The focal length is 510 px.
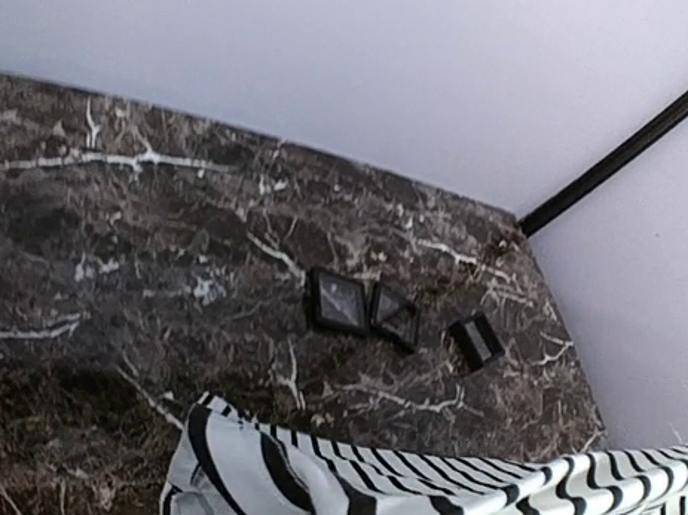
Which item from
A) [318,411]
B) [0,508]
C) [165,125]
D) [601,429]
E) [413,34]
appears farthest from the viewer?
[601,429]

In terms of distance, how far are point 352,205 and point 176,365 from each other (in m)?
0.345

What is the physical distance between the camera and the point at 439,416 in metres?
0.553

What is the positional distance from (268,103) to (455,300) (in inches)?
14.24

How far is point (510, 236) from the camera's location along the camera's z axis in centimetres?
92.4

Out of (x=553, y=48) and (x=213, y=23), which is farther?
(x=553, y=48)

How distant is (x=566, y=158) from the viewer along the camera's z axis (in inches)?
34.70

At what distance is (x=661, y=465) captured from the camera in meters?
0.179

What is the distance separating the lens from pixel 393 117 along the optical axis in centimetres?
69.3

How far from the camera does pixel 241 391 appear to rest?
1.387 feet

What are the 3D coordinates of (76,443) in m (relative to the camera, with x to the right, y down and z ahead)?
(-0.190, 0.133, 0.313)

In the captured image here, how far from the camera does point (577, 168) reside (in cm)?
92.0

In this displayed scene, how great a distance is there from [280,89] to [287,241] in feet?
0.635

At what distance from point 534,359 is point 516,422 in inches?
5.60

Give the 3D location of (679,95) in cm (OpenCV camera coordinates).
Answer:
(63.5, -30.5, 78.6)

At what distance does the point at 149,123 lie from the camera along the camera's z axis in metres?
0.522

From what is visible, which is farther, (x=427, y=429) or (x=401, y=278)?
(x=401, y=278)
